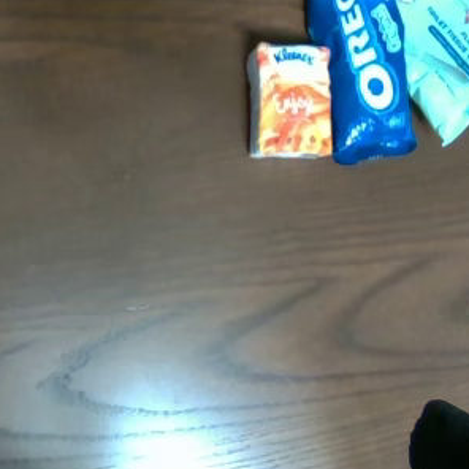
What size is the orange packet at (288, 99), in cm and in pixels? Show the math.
Actual span ≈ 7.1 cm
Edge pixels: (288, 46), (290, 157)
Apparent span = √((290 − 288)² + (157 − 46)²) = 111 px
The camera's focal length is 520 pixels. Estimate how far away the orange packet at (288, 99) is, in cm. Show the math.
Distance from the camera = focal length × actual span ÷ apparent span = 520 × 7.1 ÷ 111 = 33.3 cm
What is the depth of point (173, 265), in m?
0.362
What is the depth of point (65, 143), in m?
0.348
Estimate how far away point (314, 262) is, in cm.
37.6
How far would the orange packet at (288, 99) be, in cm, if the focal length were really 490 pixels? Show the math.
Distance from the camera = focal length × actual span ÷ apparent span = 490 × 7.1 ÷ 111 = 31.3 cm
